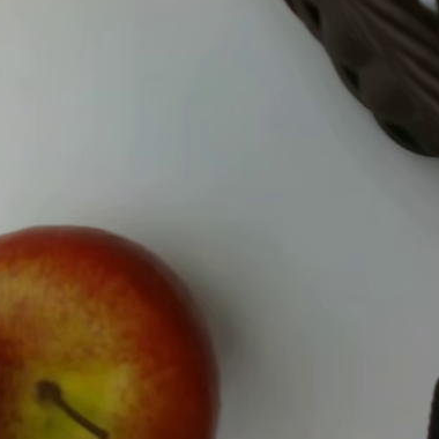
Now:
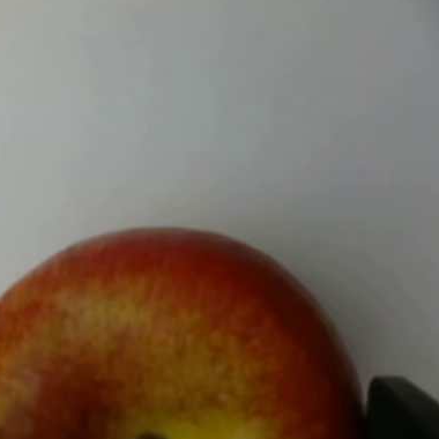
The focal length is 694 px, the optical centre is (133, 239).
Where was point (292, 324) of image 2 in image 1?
[151, 294]
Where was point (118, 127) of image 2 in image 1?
[41, 146]
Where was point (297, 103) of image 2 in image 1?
[187, 127]
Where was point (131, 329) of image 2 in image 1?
[28, 299]
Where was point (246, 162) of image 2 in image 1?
[146, 174]
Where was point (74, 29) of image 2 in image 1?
[4, 64]
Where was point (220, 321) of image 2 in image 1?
[95, 292]
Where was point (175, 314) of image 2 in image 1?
[61, 287]
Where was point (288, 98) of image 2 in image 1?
[179, 123]
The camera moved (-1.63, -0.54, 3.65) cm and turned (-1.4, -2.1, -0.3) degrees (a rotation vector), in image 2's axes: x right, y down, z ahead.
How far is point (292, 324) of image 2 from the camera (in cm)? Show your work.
Same point in image 1: (151, 294)
Lens distortion: small
With the camera's turn undone = (151, 294) rotated by (1.4, 2.1, 0.3) degrees = (176, 277)
Shift in x = 176 − 292 = -116 px
Pixels from centre = 176 − 133 = 43 px
Depth = (focal length × move right − pixels from centre × move ahead) ÷ shift = (694 × (-1.63) − 43 × 3.65) ÷ (-116) = (-1131.22 − 156.95) ÷ (-116) = -1288.17 ÷ (-116) = 11.1 cm
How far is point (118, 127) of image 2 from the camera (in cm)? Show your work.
Same point in image 1: (41, 146)
Lens distortion: small
With the camera's turn undone = (41, 146) rotated by (1.4, 2.1, 0.3) degrees = (67, 129)
Shift in x = 67 − 118 = -51 px
Pixels from centre = 67 − 133 = -66 px
Depth = (focal length × move right − pixels from centre × move ahead) ÷ shift = (694 × (-1.63) − (-66) × 3.65) ÷ (-51) = (-1131.22 − (-240.9)) ÷ (-51) = -890.32 ÷ (-51) = 17.5 cm
